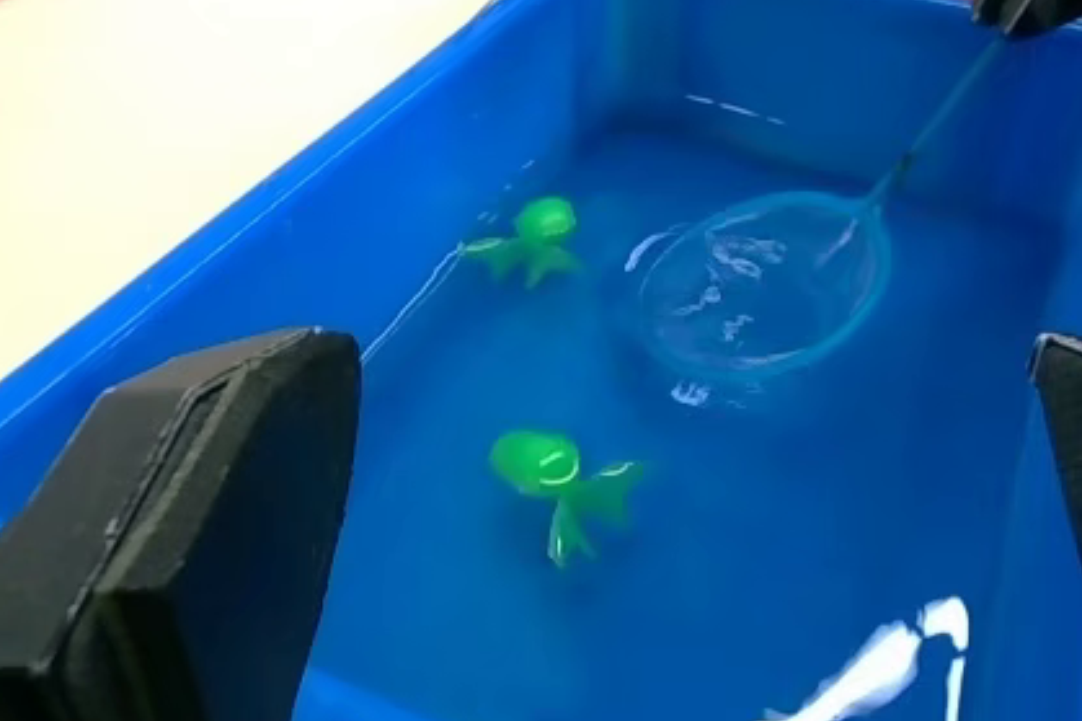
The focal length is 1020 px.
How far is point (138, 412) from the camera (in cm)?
6.9
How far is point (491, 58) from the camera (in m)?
0.29
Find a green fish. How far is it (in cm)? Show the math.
Pixel: (535, 463)
Edges: (507, 482), (621, 523)
Span in pixels = √((621 - 507)² + (523 - 482)²) = 121 px
Physical span ≈ 2.8 cm
Distance from the camera = focal length × physical span / span in pixels = 1020 × 2.8 / 121 = 23.6 cm
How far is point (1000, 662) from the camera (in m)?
0.21
